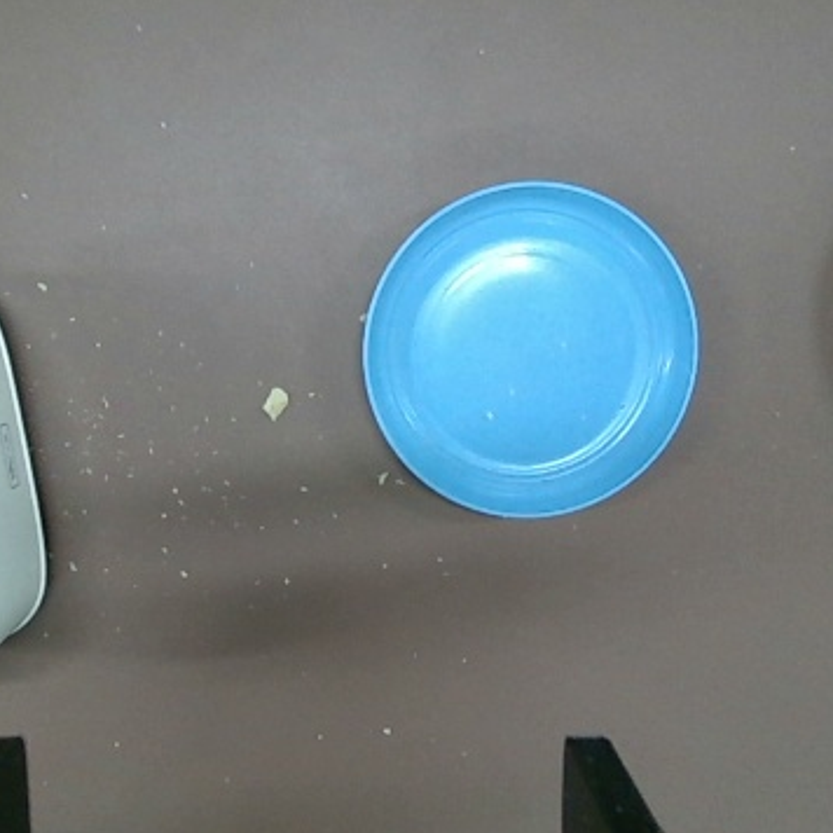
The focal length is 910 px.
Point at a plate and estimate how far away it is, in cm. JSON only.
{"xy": [532, 319], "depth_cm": 54.5}
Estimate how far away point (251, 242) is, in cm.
54.7
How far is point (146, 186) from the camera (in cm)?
54.1
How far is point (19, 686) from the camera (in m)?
0.581
